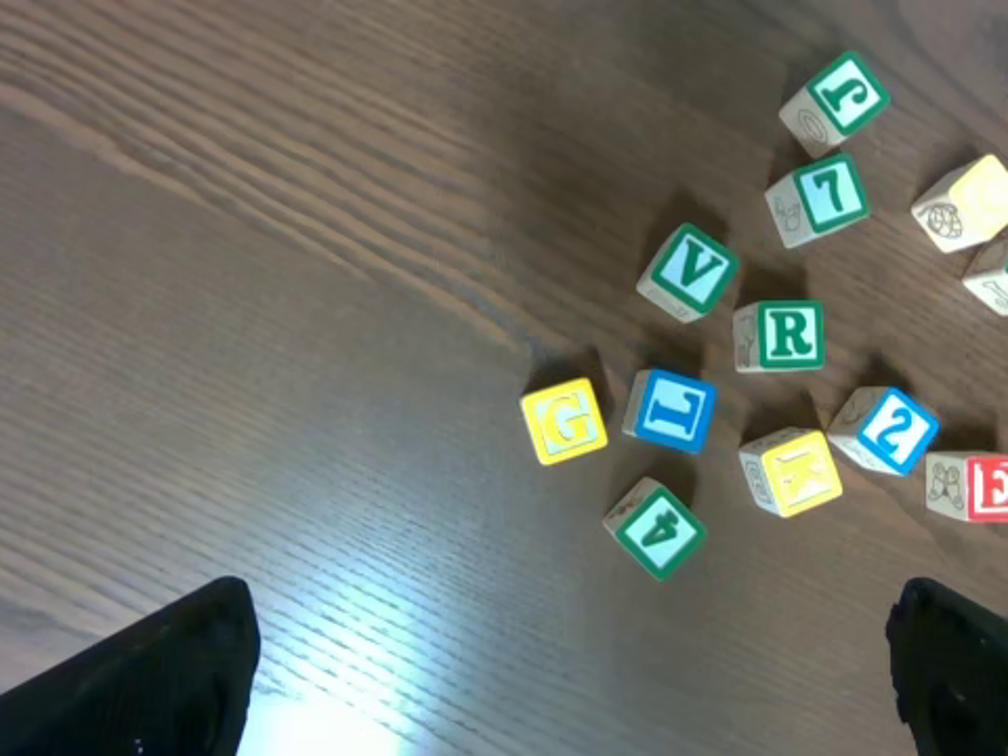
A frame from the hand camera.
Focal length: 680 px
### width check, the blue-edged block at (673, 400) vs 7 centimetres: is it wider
no

